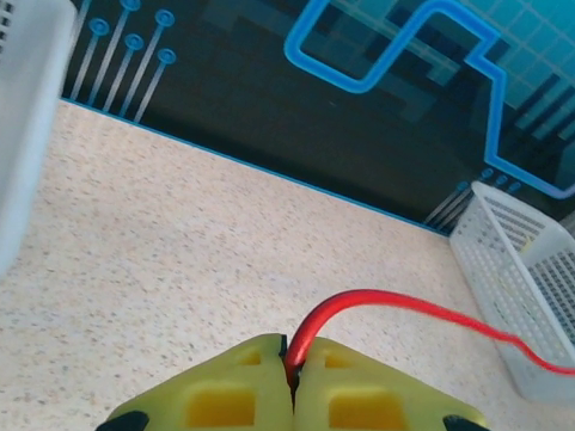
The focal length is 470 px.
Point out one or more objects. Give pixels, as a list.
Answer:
- red cable [384,299]

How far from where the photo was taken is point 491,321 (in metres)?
0.659

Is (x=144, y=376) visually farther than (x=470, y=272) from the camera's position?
No

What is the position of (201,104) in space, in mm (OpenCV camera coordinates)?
(-104, -135, 559)

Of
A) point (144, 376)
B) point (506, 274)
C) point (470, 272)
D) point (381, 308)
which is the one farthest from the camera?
point (470, 272)

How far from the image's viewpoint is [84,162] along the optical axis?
0.453m

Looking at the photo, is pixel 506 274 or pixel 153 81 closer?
pixel 153 81

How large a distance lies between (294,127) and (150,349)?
13.63 inches

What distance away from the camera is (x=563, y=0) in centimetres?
53.8

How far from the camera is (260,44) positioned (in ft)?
1.689

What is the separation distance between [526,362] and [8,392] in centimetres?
56.7

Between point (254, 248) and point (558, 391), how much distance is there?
397 millimetres

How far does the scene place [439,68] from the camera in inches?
22.78

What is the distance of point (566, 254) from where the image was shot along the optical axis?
809 mm

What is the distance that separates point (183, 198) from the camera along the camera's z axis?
1.635ft

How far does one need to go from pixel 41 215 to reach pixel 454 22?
487 millimetres

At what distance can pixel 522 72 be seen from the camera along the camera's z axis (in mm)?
604

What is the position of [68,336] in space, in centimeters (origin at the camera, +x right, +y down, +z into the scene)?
(-15.8, 8.7, 33.8)
